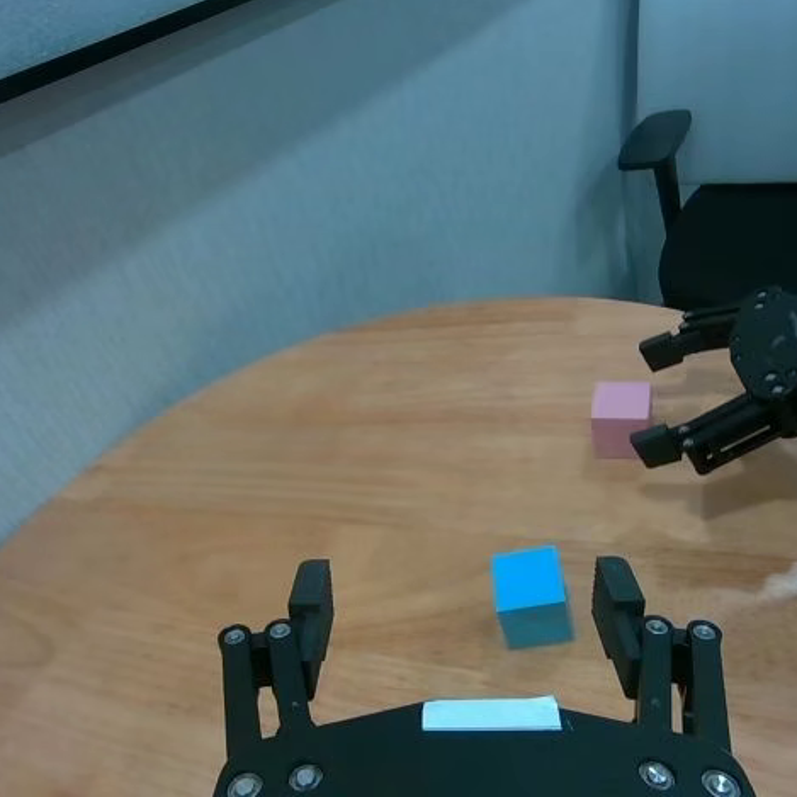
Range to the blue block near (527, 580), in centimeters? 29.0 cm
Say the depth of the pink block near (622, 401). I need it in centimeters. 36.1 cm
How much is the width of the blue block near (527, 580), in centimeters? 3.0 cm
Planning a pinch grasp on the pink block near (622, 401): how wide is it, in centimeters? 2.9 cm
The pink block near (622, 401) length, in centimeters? 4.1 cm
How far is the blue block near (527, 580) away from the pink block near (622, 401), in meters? 0.123 m
